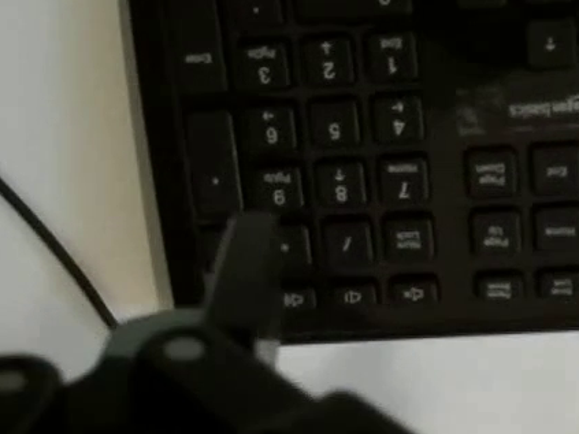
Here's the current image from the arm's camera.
- larger camera distance the spot at pixel 575,201 or the spot at pixel 30,393: spot at pixel 575,201
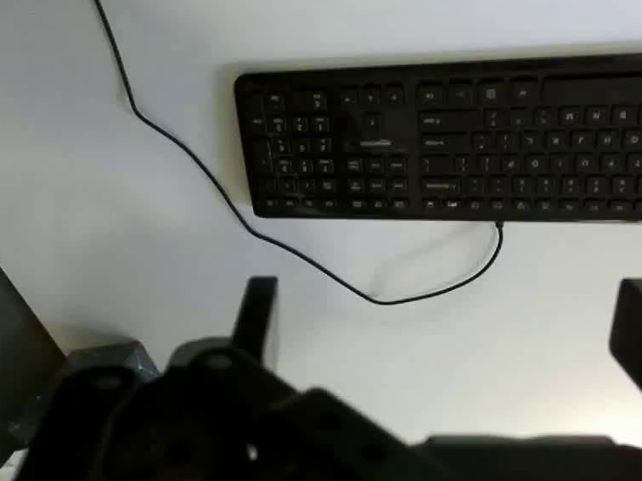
- larger camera distance the spot at pixel 568,135 or the spot at pixel 618,388: spot at pixel 618,388
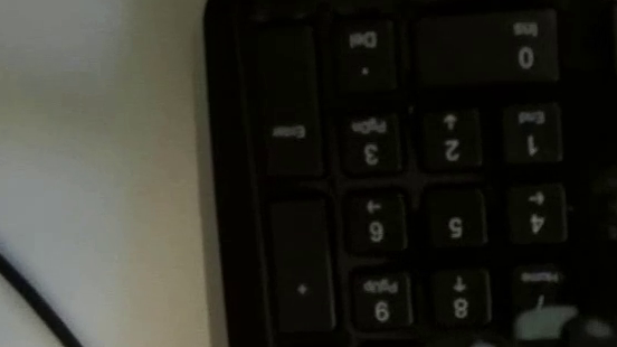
- larger camera distance the spot at pixel 572,48 or the spot at pixel 126,159: spot at pixel 126,159
